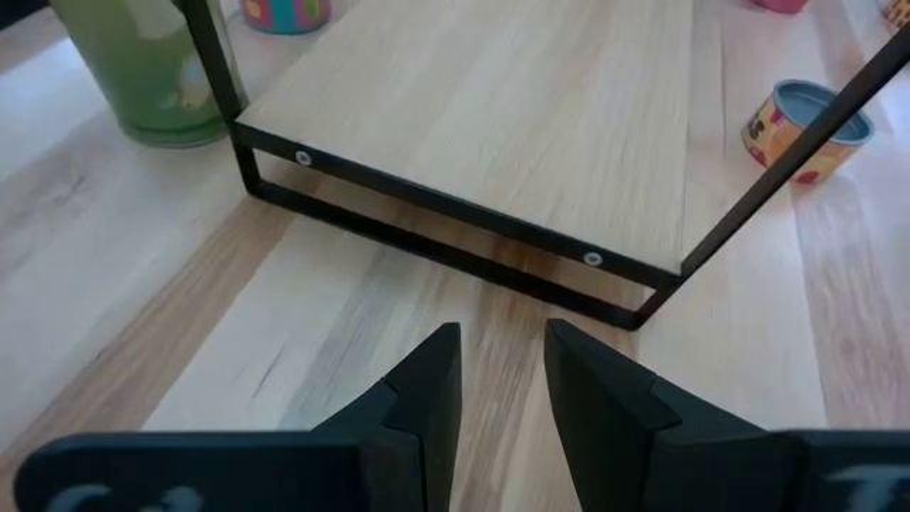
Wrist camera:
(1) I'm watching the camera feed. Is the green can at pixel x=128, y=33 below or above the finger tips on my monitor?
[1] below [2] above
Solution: [2] above
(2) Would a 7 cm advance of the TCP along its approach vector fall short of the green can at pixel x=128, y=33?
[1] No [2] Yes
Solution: [2] Yes
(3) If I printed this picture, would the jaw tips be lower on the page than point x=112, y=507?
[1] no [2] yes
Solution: [1] no
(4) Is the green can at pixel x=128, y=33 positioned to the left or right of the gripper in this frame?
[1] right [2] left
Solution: [2] left
